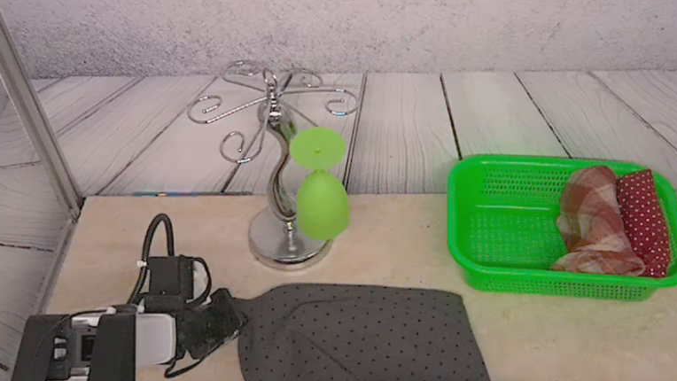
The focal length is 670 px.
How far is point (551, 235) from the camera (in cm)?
117.6
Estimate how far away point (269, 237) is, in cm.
116.1
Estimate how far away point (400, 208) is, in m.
1.24
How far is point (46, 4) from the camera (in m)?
0.98
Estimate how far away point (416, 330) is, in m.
1.01
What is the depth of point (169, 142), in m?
1.18
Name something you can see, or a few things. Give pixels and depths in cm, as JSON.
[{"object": "silver wire glass rack", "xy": [276, 242], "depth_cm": 116.7}, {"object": "green plastic basket", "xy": [504, 235], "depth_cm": 117.9}, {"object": "green plastic wine glass", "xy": [321, 210], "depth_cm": 99.1}, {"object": "red dotted rolled skirt", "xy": [642, 220], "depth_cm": 107.1}, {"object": "brown plaid rolled skirt", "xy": [591, 221], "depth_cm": 106.2}]
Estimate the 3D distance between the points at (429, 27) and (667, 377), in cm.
63.8
